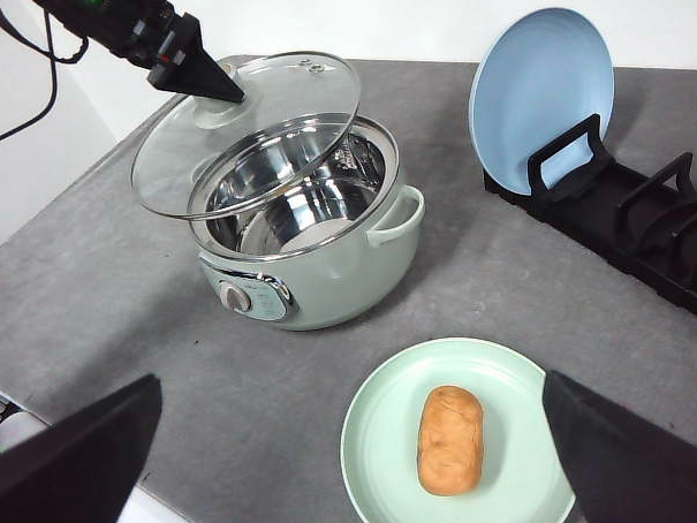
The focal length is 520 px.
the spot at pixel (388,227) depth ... 51.0 cm
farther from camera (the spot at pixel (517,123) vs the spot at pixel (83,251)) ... the spot at pixel (83,251)
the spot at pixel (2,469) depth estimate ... 8.1 cm
